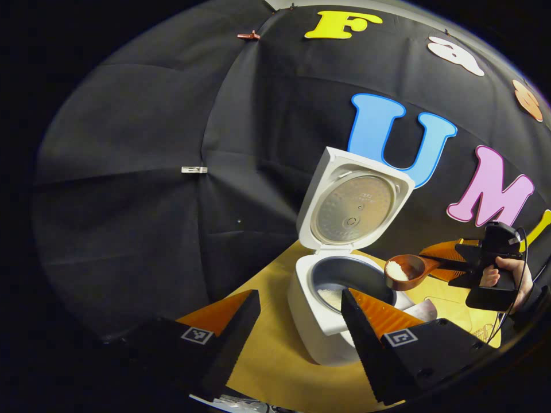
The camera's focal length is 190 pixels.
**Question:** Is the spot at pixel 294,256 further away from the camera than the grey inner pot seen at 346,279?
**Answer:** yes

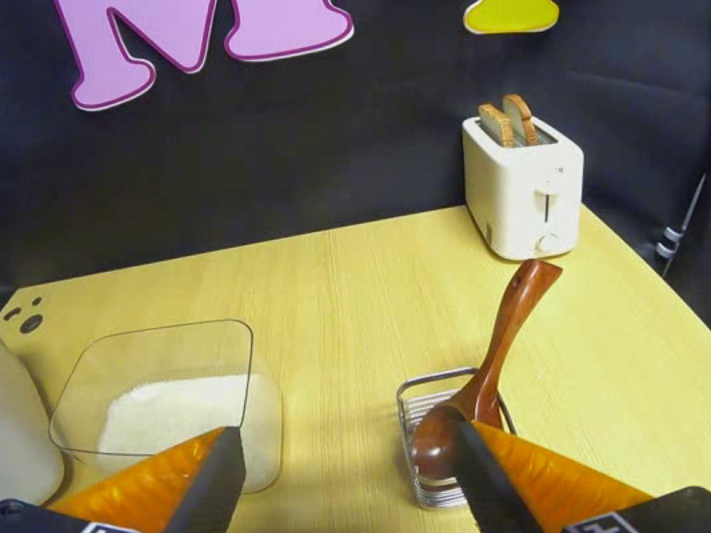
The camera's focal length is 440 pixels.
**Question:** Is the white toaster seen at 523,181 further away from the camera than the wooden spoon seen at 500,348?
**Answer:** yes

